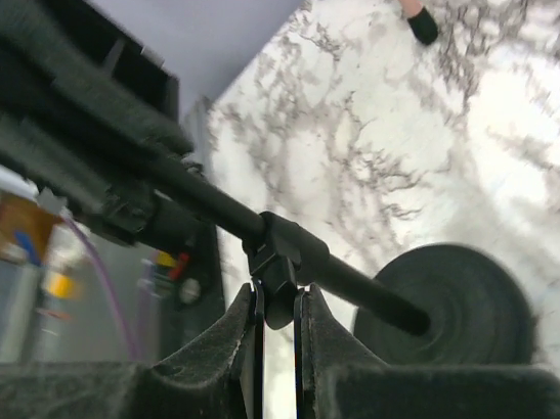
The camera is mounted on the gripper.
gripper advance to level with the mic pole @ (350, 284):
19 mm
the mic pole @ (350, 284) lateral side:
Right
